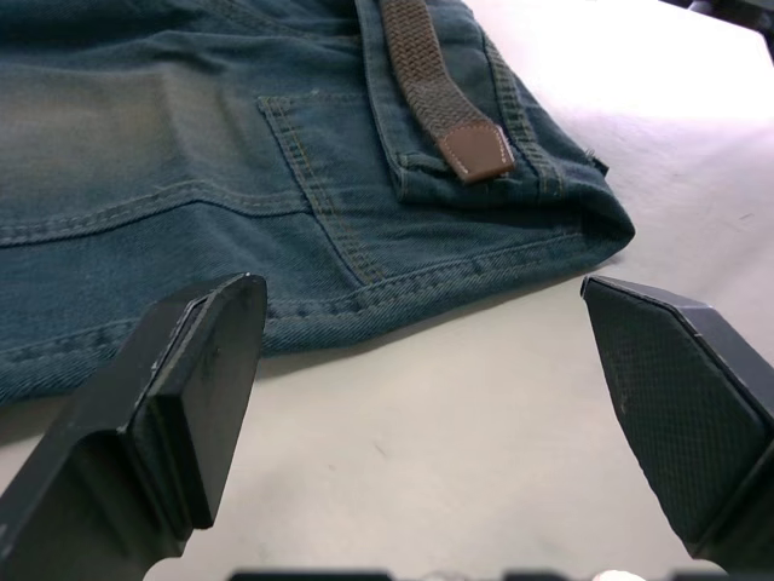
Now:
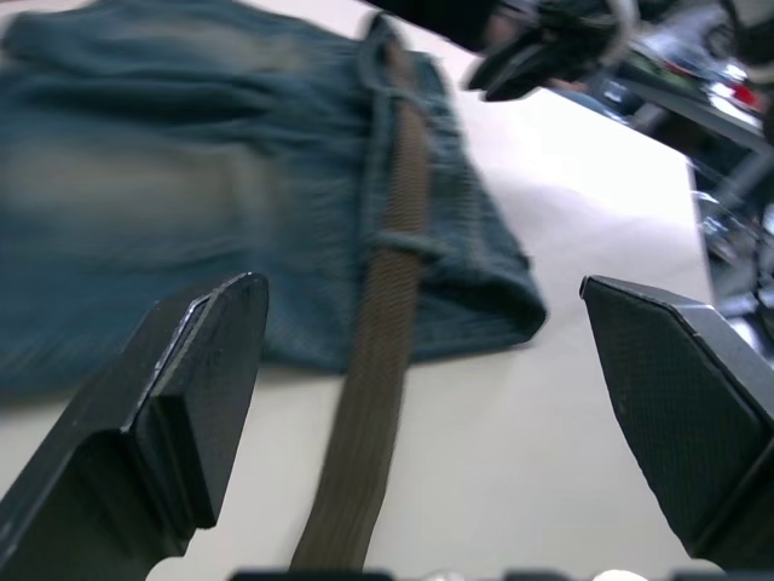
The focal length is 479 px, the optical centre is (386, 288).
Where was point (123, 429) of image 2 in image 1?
on the gripper
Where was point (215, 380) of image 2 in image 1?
on the gripper
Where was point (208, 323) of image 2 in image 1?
on the gripper
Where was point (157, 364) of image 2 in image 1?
on the gripper
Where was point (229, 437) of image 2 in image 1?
on the gripper
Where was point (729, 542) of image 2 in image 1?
on the gripper
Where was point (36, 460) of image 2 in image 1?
on the gripper
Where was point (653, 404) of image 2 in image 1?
on the gripper
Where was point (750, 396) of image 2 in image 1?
on the gripper
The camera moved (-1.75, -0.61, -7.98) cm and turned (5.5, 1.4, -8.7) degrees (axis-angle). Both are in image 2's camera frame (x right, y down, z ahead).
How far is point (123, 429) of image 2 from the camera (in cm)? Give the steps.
Same point in image 1: it moves with the camera, so can't triangulate
Estimated depth ~ 5.4 cm
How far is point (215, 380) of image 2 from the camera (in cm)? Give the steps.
Same point in image 1: it moves with the camera, so can't triangulate
Estimated depth ~ 7.0 cm
